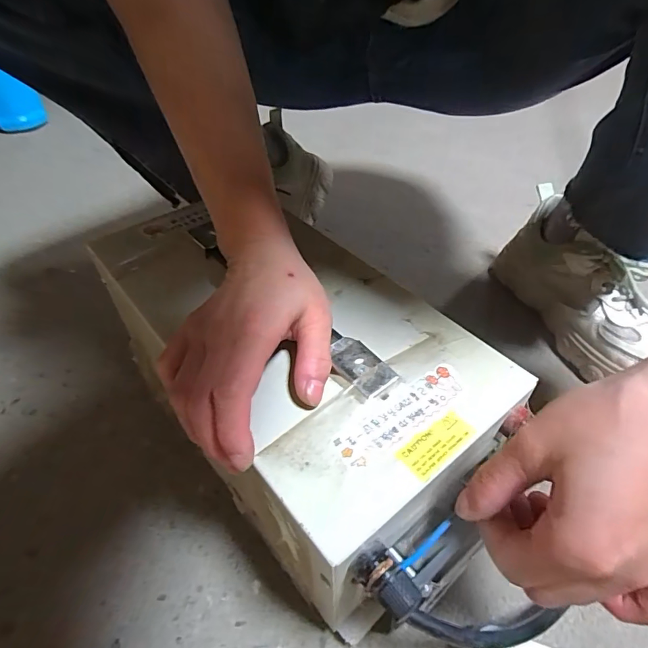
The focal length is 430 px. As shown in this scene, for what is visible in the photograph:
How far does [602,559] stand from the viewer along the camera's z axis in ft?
0.45

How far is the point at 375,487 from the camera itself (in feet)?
0.64

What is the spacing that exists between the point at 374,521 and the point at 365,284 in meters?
0.16

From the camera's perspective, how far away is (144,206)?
685 mm

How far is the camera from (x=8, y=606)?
28.1 centimetres

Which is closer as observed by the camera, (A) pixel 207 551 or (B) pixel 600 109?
(A) pixel 207 551

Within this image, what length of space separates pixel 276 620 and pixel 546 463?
0.21 metres

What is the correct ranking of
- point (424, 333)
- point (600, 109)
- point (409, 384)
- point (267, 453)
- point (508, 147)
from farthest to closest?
point (508, 147) > point (600, 109) > point (424, 333) > point (409, 384) > point (267, 453)

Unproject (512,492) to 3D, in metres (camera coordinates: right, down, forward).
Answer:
(0.077, 0.068, 0.172)

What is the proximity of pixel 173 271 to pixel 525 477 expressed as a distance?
248mm

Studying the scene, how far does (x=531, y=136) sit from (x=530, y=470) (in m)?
0.85

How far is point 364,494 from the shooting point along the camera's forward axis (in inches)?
7.57

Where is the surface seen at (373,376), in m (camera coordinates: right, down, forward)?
(0.026, 0.028, 0.228)

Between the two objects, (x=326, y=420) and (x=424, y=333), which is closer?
(x=326, y=420)

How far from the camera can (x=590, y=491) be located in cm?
14.4

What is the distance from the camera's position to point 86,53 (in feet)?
1.01

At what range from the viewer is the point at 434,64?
40.4cm

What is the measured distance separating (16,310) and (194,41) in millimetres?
421

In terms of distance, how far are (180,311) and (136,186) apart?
0.51m

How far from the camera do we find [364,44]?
396 mm

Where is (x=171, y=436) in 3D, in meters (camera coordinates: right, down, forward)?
(-0.129, 0.096, 0.368)

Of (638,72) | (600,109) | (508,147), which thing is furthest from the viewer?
(508,147)

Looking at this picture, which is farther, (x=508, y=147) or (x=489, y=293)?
(x=508, y=147)
